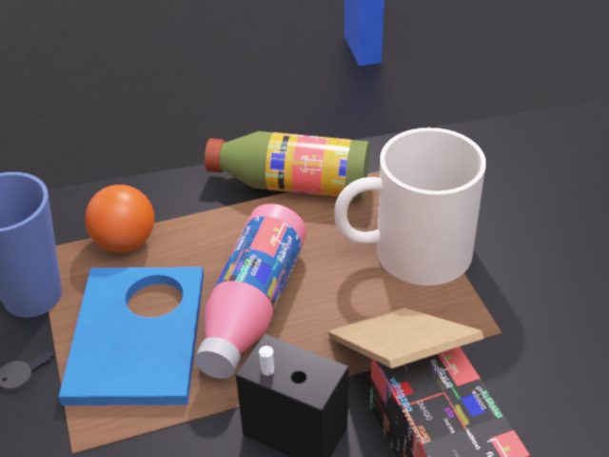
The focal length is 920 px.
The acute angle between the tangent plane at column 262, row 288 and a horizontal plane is 40 degrees.
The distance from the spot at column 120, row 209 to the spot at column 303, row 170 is 6.3in.
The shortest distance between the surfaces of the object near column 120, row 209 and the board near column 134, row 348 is 0.6in.
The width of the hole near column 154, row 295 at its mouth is 1.8in.
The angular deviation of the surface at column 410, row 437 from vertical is 1 degree.
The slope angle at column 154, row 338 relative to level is 0 degrees.
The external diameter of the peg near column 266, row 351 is 0.3in.
